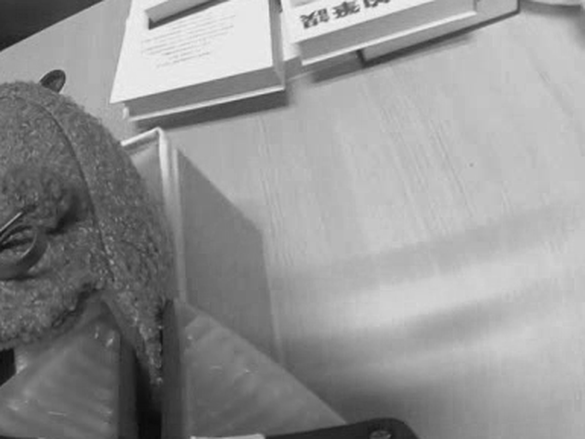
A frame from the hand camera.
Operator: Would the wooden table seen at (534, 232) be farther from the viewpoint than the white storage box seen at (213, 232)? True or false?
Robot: true
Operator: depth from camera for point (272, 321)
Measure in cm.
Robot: 38.3 cm
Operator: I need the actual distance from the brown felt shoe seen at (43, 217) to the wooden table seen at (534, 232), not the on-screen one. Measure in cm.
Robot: 33.5 cm
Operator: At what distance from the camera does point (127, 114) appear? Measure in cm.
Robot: 45.8 cm
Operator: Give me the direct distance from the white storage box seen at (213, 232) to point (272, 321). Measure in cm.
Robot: 12.8 cm
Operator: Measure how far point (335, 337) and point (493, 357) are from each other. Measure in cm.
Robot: 12.2 cm
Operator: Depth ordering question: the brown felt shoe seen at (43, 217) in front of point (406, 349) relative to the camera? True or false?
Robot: true
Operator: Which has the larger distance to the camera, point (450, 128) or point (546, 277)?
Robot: point (450, 128)
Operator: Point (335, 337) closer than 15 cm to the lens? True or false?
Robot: false
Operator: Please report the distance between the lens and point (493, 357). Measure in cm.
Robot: 33.1 cm
